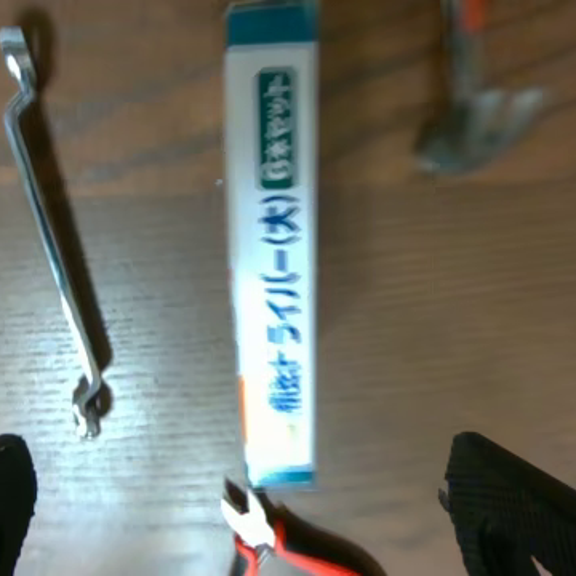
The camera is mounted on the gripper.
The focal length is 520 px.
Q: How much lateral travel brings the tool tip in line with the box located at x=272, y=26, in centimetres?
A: right: 1.0 cm
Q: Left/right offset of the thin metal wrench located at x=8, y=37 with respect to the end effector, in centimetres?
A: left: 7.8 cm
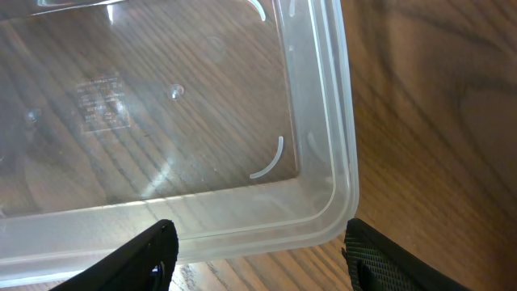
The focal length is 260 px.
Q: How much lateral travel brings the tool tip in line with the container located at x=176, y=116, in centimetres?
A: left: 6.3 cm
